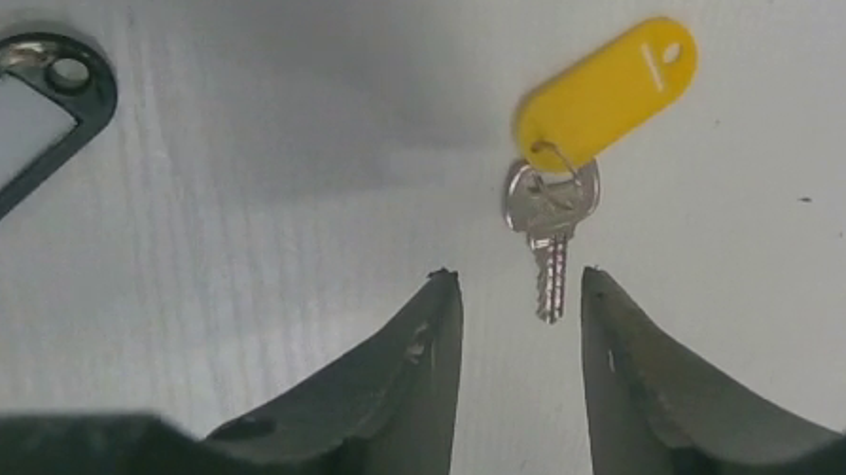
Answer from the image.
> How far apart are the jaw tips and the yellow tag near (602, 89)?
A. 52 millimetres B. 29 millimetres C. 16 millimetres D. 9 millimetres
A
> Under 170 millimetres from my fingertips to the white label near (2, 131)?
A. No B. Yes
B
